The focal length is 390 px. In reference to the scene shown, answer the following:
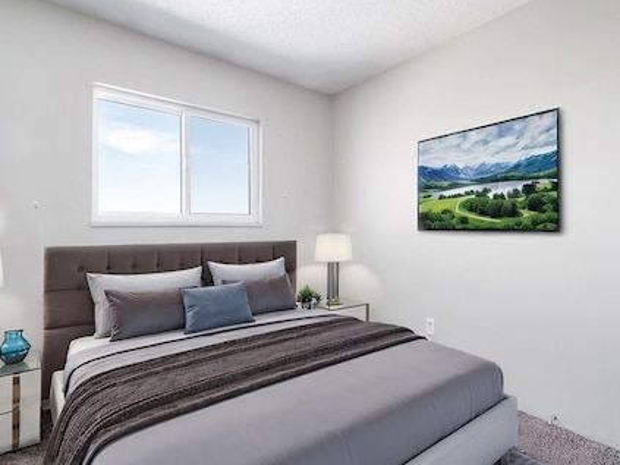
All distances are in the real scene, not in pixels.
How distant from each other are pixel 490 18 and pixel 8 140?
3328mm

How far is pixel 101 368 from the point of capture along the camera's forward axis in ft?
6.33

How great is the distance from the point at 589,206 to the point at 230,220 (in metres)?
2.76

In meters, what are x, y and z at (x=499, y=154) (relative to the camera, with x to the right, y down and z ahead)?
(1.35, -0.55, 2.62)

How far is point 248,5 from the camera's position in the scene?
2.57m

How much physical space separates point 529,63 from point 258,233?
2.59m

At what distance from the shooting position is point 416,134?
3.26 m

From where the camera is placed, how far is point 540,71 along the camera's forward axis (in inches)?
94.0

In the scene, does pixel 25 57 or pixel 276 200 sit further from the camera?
pixel 276 200

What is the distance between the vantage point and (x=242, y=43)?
3.10m

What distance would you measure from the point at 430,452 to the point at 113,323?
1.87 meters

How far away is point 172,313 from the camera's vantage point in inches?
100

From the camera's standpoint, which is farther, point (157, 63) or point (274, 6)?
point (157, 63)

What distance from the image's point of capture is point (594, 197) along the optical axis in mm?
2157

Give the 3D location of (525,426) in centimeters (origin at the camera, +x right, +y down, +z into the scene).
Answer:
(137, 122, 240)

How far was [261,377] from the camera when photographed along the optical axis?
172cm

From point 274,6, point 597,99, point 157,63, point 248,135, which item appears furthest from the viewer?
point 248,135

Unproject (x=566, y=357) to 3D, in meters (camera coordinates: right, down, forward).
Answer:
(1.60, 0.77, 2.32)

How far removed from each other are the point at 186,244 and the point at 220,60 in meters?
1.64

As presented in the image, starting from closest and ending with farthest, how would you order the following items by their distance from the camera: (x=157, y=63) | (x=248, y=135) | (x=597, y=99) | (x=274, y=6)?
(x=597, y=99)
(x=274, y=6)
(x=157, y=63)
(x=248, y=135)

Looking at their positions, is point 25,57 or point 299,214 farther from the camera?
point 299,214

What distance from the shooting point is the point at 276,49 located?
3180 millimetres

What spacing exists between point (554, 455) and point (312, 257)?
8.46 ft
